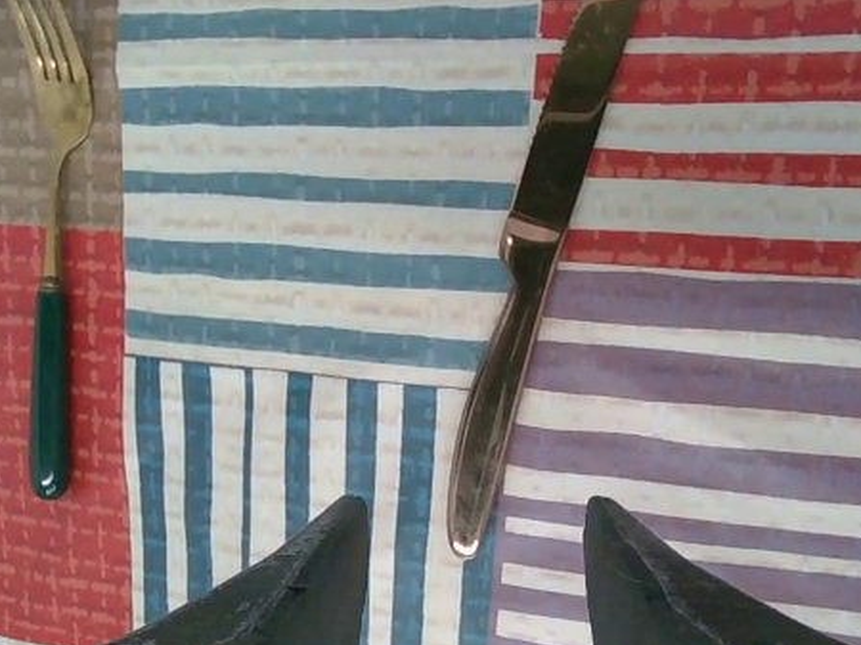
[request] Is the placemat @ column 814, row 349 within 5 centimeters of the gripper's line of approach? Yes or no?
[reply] no
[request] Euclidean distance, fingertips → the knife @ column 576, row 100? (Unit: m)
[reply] 0.142 meters
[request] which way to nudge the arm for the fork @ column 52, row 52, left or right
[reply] left
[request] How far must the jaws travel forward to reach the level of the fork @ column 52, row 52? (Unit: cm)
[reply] 19.3 centimeters
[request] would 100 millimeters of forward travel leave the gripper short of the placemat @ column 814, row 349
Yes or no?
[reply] no
